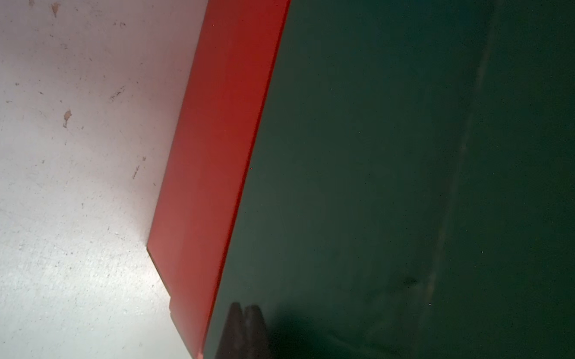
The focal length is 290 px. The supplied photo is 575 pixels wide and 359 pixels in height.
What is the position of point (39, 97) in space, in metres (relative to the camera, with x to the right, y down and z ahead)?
(-0.154, -0.048, 0.155)

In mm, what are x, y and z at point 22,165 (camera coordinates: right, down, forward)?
(-165, -8, 155)

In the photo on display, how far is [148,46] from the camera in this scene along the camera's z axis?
190mm

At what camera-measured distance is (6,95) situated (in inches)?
5.68

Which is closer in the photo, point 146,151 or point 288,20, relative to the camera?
point 288,20

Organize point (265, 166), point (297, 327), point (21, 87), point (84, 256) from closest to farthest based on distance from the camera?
1. point (297, 327)
2. point (265, 166)
3. point (21, 87)
4. point (84, 256)

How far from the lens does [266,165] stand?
0.379 feet

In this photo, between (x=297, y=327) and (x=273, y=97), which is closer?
(x=297, y=327)

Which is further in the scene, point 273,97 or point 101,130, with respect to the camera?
point 101,130

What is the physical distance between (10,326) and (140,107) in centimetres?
16.0

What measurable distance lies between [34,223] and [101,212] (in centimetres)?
4.0

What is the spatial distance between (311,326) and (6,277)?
19.9 centimetres

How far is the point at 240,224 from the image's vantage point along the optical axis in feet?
0.399

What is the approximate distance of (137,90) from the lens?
0.624ft

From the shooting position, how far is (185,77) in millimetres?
211

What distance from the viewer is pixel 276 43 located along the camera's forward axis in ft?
0.401

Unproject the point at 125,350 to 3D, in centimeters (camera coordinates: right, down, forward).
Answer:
(-12.9, 12.6, 22.0)

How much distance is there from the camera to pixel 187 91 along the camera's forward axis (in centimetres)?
20.8

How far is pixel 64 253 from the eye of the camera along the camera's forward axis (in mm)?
180

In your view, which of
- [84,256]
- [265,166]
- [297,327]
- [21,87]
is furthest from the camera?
[84,256]

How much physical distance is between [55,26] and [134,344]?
0.741 feet

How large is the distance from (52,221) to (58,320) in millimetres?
68

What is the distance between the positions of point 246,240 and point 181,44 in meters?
0.161
